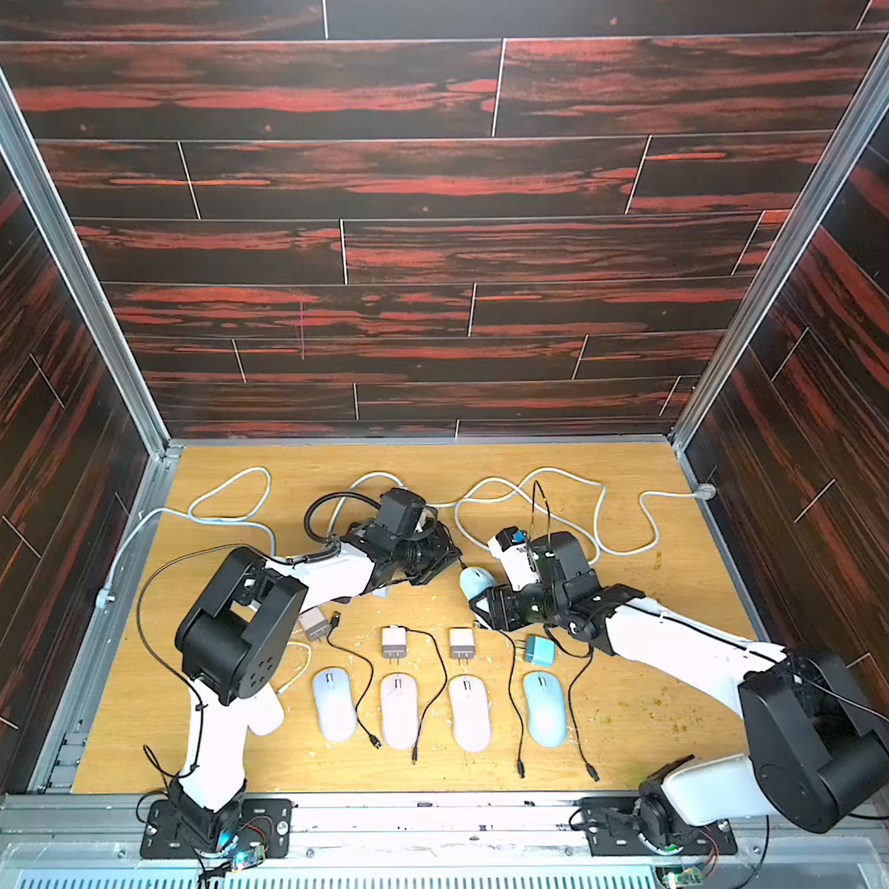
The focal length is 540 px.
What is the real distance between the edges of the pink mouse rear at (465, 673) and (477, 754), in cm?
11.7
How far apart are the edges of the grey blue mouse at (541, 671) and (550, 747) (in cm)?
11.1
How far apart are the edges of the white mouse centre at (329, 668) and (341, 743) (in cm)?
11.1
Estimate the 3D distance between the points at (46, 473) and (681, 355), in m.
1.180
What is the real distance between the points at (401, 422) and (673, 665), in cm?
78.9
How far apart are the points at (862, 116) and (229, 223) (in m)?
0.921
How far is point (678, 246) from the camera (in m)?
0.910
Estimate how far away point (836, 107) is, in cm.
76.8
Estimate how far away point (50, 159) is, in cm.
81.0
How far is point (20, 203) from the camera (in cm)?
82.4
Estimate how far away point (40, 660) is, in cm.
86.0
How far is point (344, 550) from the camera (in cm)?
69.9
